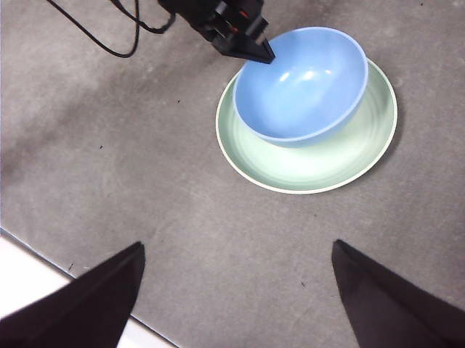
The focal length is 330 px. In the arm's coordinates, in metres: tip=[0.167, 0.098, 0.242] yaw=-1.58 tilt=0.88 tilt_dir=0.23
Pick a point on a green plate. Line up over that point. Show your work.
Green plate: pixel (320, 163)
Going straight down, the gripper lands at: (300, 306)
Gap right in the image ≈ 0.035 m
Gap up in the image ≈ 0.144 m
Image right, in the arm's axes = (cos(yaw), sin(yaw)) = (cos(-1.58), sin(-1.58)) = (-0.009, -1.000)
Image up, in the arm's axes = (-sin(yaw), cos(yaw)) = (1.000, -0.009)
Move = gap right × image right + gap up × image up = 0.035 × (-0.009, -1.000) + 0.144 × (1.000, -0.009) = (0.144, -0.036) m
Goal = tip + move = (0.167, 0.098) + (0.144, -0.036) = (0.311, 0.062) m
Length of the move = √(0.144² + (-0.036)²) = 0.148 m
Lined up to begin with (within 0.02 m)? 0.148 ≥ 0.02, so no
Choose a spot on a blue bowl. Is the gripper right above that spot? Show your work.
Blue bowl: pixel (301, 83)
Going straight down, the gripper lands at: (300, 306)
Gap right in the image ≈ 0.025 m
Gap up in the image ≈ 0.246 m
Image right, in the arm's axes = (cos(yaw), sin(yaw)) = (cos(-1.58), sin(-1.58)) = (-0.009, -1.000)
Image up, in the arm's axes = (-sin(yaw), cos(yaw)) = (1.000, -0.009)
Move = gap right × image right + gap up × image up = 0.025 × (-0.009, -1.000) + 0.246 × (1.000, -0.009) = (0.246, -0.027) m
Goal = tip + move = (0.167, 0.098) + (0.246, -0.027) = (0.413, 0.071) m
Length of the move = √(0.246² + (-0.027)²) = 0.247 m
Lined up (within 0.02 m)? 0.247 ≥ 0.02, so no
